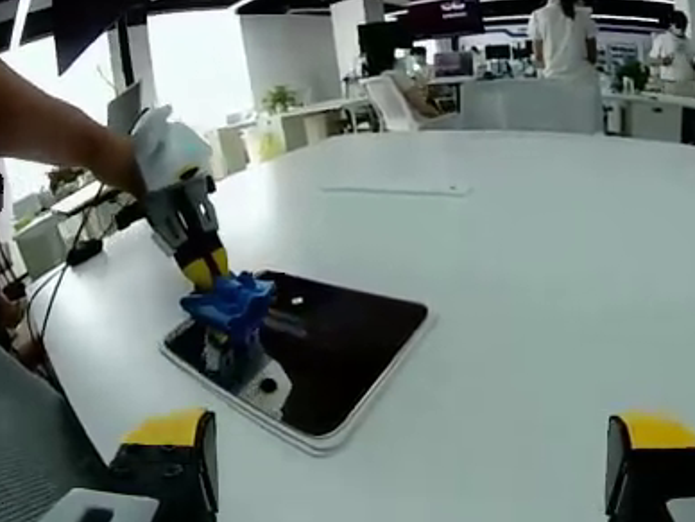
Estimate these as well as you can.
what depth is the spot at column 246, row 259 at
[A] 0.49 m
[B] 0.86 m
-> A
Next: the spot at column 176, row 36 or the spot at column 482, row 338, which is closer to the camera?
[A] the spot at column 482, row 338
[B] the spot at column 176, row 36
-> A
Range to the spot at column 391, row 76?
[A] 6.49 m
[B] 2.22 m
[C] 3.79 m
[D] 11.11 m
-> B
